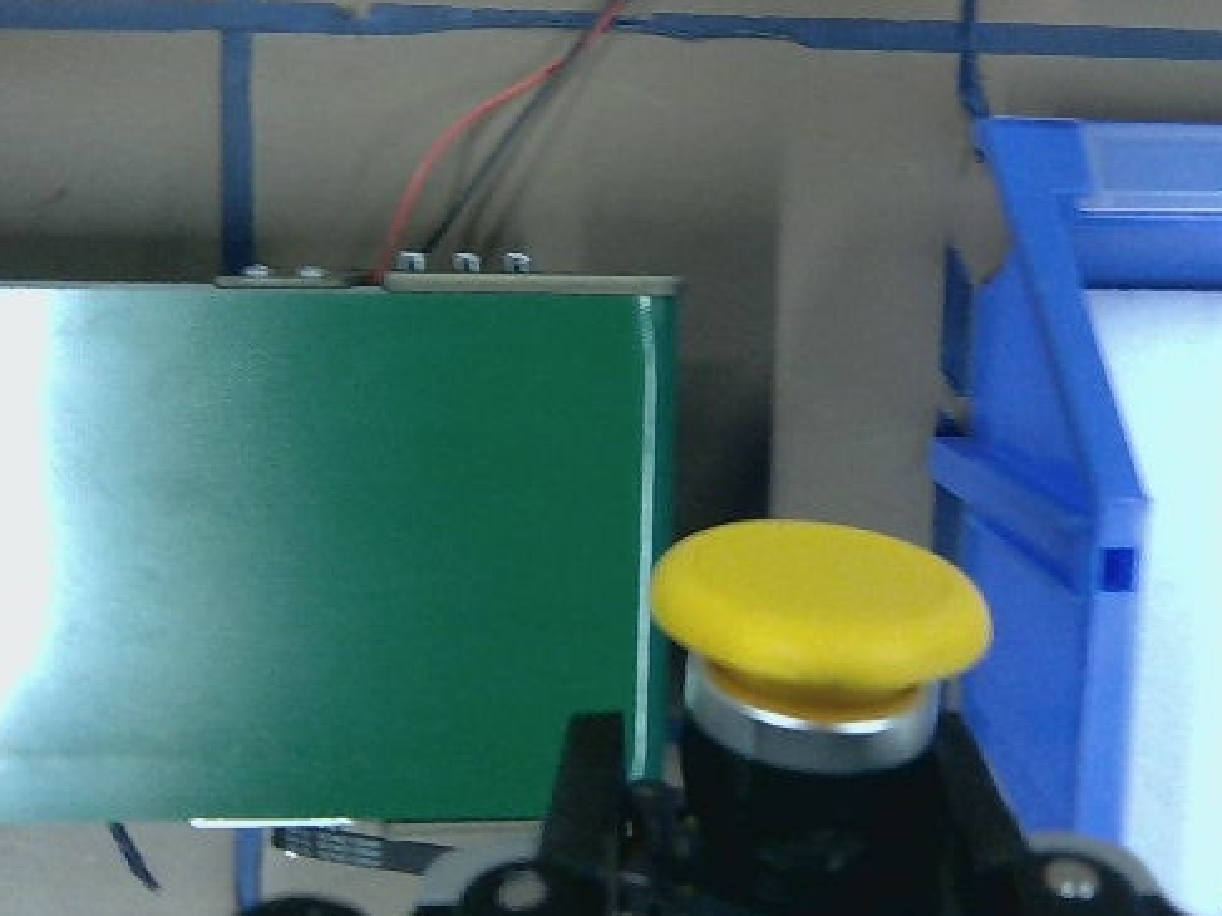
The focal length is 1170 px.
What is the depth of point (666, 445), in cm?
32.8
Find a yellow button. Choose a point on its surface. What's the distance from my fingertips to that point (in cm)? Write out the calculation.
Where the fingertips would meet: at (763, 784), depth ≈ 16.0 cm
Yellow button: at (826, 616), depth ≈ 13.7 cm
Ahead = object depth − fingertip depth = 13.7 − 16.0 = -2.3 cm
Right of the fingertips ≈ 0.6 cm
Down from the fingertips ≈ -2.8 cm
Total distance = √(ahead² + right² + down²) = √((-2.3)² + 0.6² + (-2.8)²) = 3.7 cm
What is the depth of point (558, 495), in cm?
32.5
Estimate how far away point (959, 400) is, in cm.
39.9
